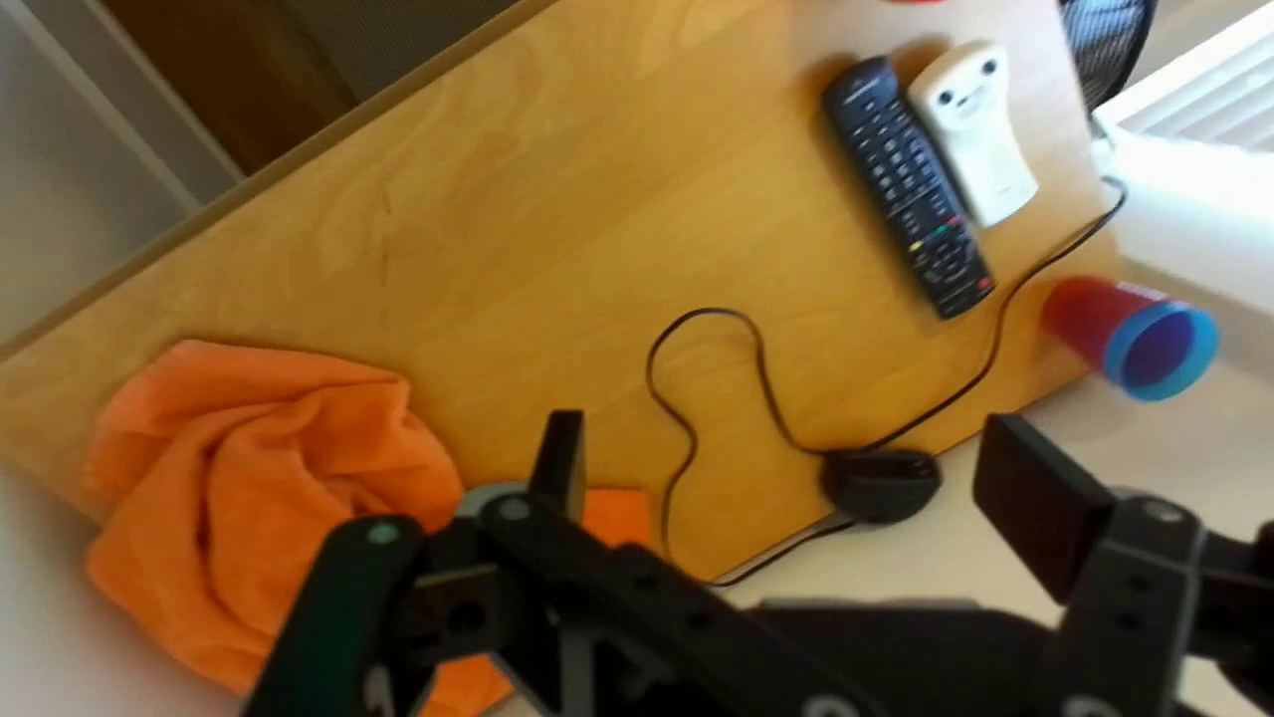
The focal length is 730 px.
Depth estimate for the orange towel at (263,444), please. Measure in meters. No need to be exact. approx. 0.50 m
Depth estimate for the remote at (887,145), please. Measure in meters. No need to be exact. approx. 0.50 m
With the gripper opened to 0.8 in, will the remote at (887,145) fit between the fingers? no
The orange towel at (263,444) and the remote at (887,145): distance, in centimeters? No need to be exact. approx. 47 cm
